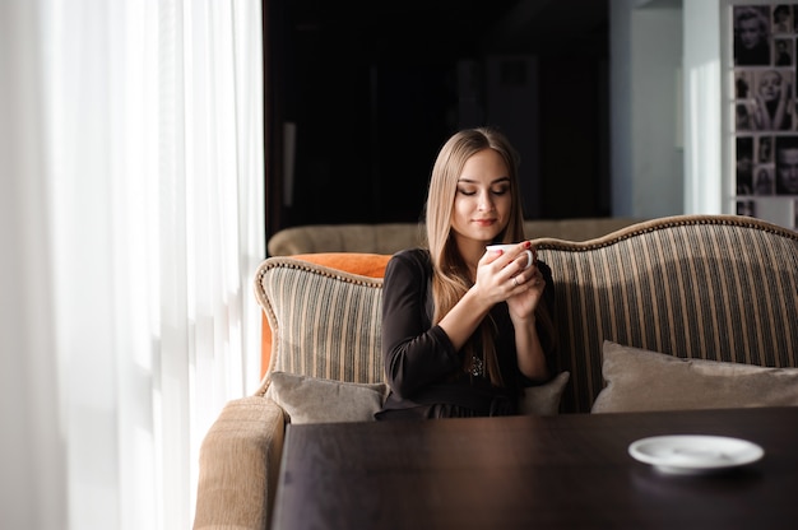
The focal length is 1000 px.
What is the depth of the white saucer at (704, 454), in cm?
121.1
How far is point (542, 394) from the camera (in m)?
2.059
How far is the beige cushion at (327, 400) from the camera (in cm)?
202.0
